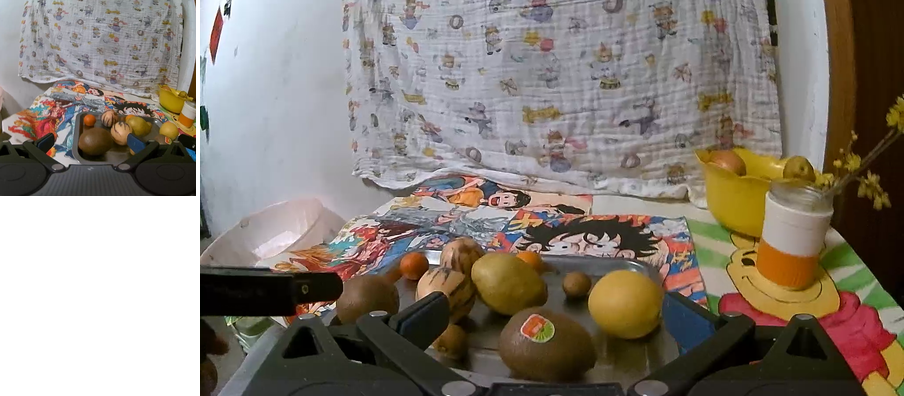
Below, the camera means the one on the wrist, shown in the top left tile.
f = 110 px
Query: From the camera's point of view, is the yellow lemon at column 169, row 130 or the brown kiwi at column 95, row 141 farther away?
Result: The yellow lemon.
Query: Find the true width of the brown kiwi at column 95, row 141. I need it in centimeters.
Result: Just about 6.8 cm.
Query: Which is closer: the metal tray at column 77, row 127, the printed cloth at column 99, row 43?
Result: The metal tray sits closer.
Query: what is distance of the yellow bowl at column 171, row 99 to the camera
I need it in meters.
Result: Its depth is about 0.437 m.
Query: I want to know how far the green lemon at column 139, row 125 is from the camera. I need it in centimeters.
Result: Maybe 26.4 cm.
